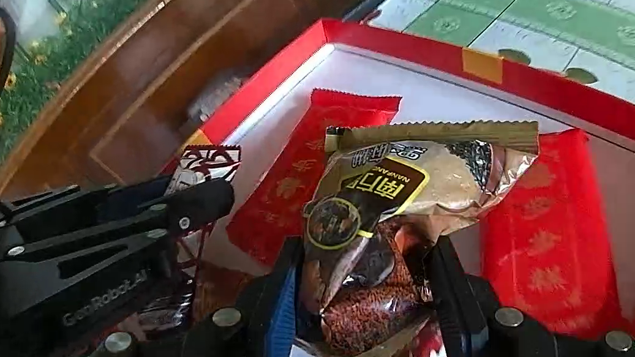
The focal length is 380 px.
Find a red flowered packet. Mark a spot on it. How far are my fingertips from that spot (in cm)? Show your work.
Where the fingertips would meet: pixel (370, 252), depth ≈ 12.9 cm
Red flowered packet: pixel (267, 218), depth ≈ 18.2 cm
Ahead = object depth − fingertip depth = 18.2 − 12.9 = 5.3 cm
Right of the fingertips ≈ -5.0 cm
Down from the fingertips ≈ -0.2 cm
Total distance = √(ahead² + right² + down²) = √(5.3² + (-5.0)² + (-0.2)²) = 7.3 cm
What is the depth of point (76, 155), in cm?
70.3
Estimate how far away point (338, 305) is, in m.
0.092
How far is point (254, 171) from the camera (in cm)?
23.1
